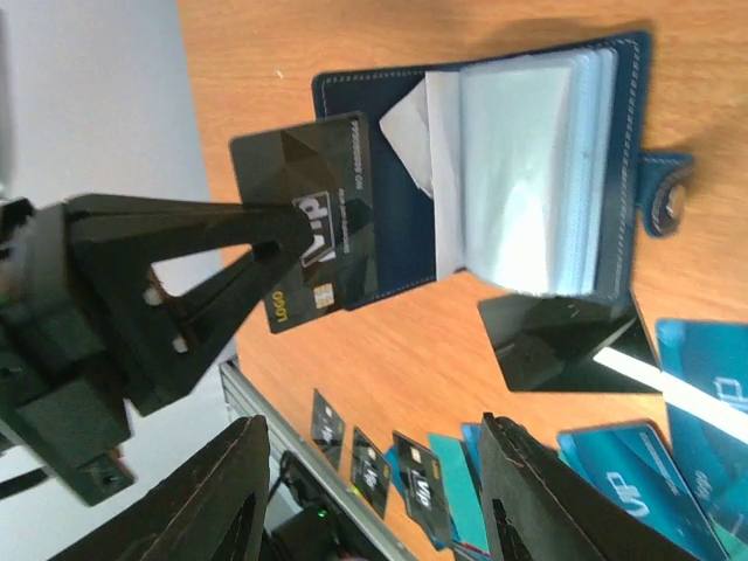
From the jaws, the card holder at (403, 221) is off to the right as seen in the photo.
In the image, the sideways direction toward the black VIP card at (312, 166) for the gripper is left.
